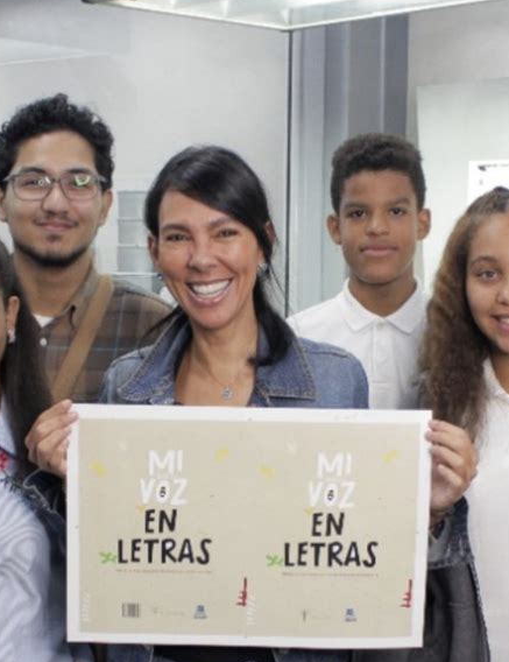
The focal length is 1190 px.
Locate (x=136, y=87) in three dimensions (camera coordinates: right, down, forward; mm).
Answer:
(-259, -534, 2614)

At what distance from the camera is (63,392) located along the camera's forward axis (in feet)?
7.08

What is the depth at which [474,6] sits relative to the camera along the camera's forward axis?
95.3 inches

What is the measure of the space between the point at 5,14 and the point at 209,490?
4.27 ft

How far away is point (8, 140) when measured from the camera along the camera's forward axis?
7.55 ft

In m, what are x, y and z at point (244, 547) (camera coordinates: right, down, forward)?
(-0.01, 0.29, 1.61)

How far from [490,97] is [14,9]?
1.01 m

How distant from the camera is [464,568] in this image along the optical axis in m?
1.64

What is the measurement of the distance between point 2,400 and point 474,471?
0.65m

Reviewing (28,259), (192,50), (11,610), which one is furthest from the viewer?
(192,50)

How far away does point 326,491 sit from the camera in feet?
5.25

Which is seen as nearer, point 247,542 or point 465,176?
point 247,542

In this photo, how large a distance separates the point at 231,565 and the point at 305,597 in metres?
0.11

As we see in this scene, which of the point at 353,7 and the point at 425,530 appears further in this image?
the point at 353,7

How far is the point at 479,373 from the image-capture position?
179cm

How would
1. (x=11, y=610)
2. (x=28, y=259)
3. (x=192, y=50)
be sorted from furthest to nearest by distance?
(x=192, y=50) > (x=28, y=259) > (x=11, y=610)

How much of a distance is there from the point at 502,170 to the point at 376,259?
1.46 feet

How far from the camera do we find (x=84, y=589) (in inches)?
62.9

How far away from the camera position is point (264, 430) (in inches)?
62.8

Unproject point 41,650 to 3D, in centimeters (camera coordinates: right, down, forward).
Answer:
(-28, 42, 157)

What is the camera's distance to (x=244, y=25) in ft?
7.74

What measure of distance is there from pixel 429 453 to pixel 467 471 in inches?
2.2
